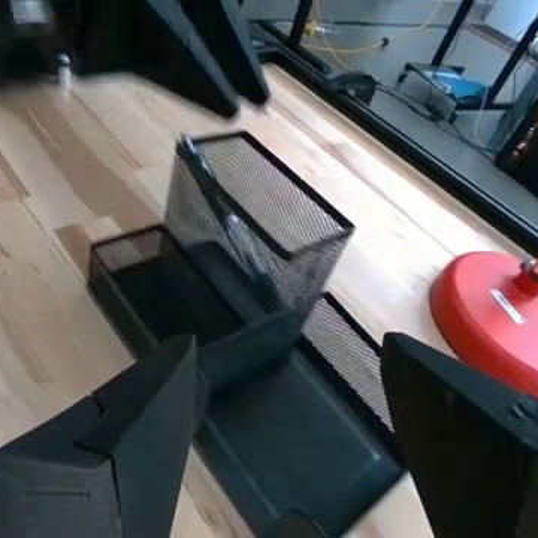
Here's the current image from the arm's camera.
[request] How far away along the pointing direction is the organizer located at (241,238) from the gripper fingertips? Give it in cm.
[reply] It's 15.5 centimeters.
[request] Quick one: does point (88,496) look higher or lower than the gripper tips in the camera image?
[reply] In the camera image, point (88,496) appears lower than the gripper tips.
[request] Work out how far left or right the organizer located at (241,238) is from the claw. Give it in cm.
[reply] About 1.5 centimeters to the left.
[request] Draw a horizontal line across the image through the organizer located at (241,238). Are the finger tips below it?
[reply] Yes.
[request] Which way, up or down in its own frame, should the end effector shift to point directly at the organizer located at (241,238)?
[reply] Move the gripper down.
